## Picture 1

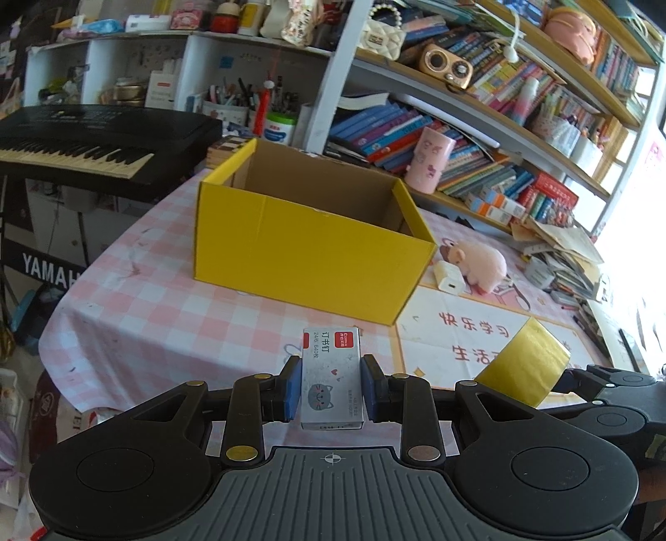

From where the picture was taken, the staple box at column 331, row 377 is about 131mm away.
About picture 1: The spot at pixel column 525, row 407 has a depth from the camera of 72mm.
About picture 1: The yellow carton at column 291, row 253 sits 299mm from the camera.
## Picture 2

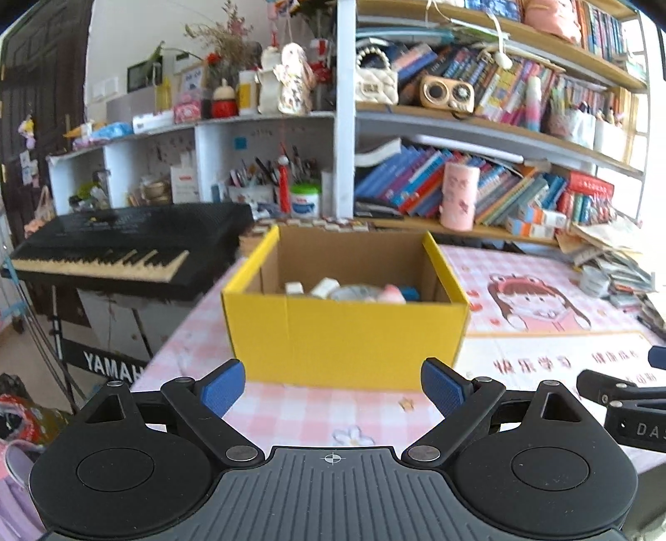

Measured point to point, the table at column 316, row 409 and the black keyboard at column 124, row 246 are 656mm apart.
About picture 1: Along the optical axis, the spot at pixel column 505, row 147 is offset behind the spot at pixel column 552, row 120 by 223mm.
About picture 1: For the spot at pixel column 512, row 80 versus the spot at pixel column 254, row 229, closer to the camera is the spot at pixel column 254, row 229.
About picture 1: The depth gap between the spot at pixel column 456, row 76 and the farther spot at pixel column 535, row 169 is 230mm.
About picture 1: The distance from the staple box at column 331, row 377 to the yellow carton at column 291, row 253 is 187mm.
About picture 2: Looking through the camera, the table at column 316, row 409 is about 306mm away.
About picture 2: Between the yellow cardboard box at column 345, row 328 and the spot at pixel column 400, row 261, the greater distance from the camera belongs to the spot at pixel column 400, row 261.
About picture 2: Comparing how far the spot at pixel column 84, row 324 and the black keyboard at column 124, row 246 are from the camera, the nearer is the black keyboard at column 124, row 246.
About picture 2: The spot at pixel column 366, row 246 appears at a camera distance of 468mm.
